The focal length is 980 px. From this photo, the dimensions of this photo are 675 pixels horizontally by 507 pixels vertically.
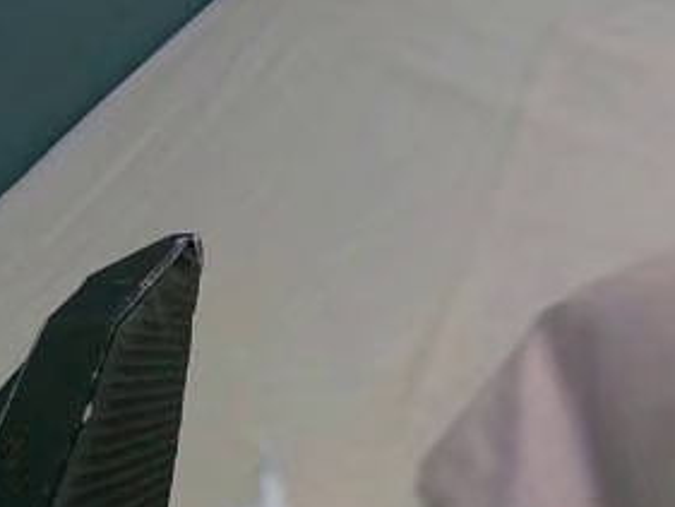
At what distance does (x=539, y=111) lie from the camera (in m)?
0.572

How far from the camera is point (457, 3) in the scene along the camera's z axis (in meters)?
0.743

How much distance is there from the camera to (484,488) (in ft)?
1.060

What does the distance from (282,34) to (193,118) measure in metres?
0.117

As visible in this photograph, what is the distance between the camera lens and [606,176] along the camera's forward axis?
0.496 m

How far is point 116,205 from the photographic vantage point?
665 mm

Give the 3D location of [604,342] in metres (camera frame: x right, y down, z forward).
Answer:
(0.077, 0.025, 0.280)

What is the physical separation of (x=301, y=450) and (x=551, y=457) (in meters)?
0.127

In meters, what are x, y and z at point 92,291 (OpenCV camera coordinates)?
(-0.024, 0.003, 0.099)

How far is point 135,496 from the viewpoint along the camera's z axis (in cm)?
8.9

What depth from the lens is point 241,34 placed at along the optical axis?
0.826 metres

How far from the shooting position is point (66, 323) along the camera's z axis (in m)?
0.092

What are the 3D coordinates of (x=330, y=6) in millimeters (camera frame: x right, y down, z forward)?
(-6, -210, 810)

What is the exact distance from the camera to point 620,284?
280 millimetres

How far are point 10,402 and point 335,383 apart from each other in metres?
0.354
